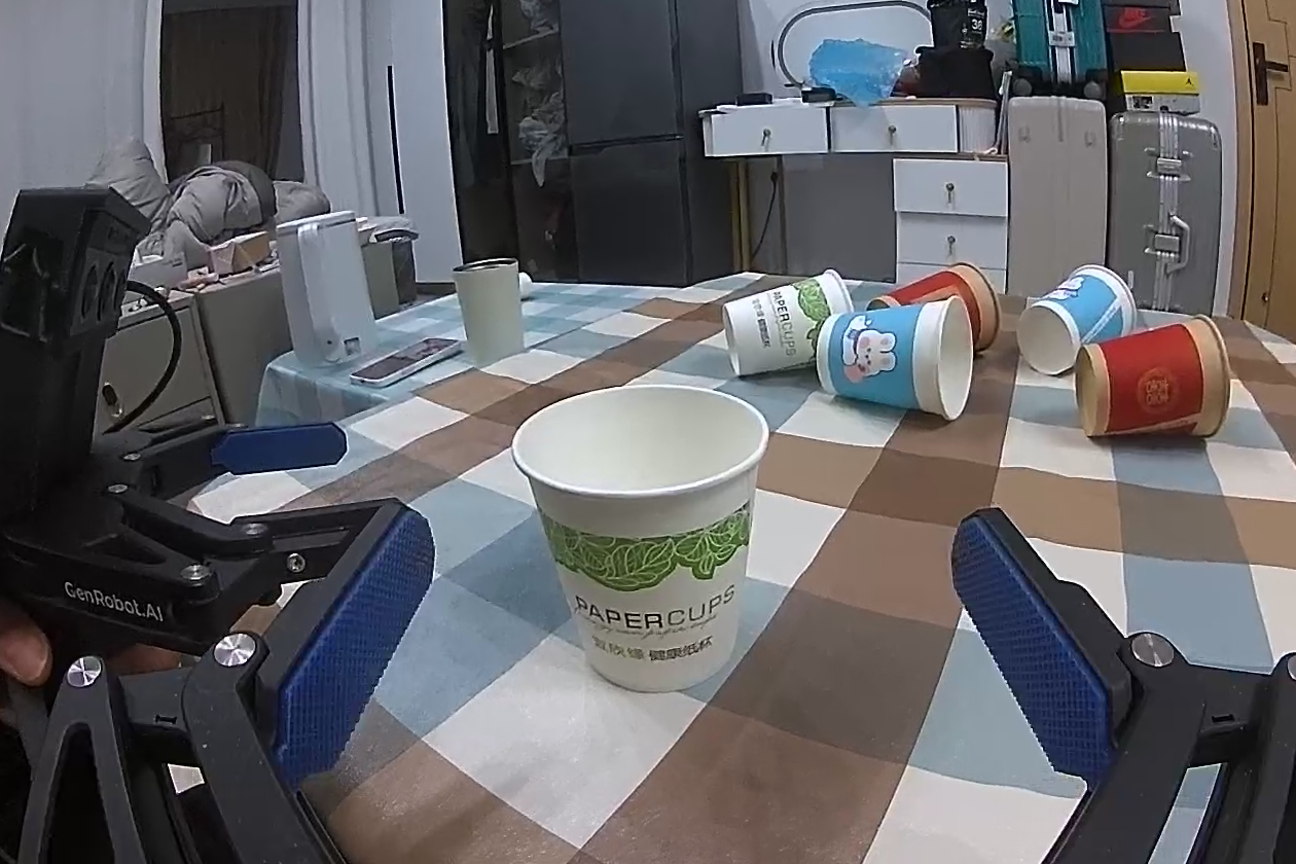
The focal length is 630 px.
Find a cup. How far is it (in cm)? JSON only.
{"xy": [775, 328], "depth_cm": 43.5}
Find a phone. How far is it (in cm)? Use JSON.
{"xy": [397, 365], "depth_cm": 80.5}
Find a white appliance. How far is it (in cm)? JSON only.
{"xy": [323, 273], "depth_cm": 80.7}
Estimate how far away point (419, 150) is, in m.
2.83
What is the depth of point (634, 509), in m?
0.15
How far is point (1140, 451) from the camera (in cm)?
29.1
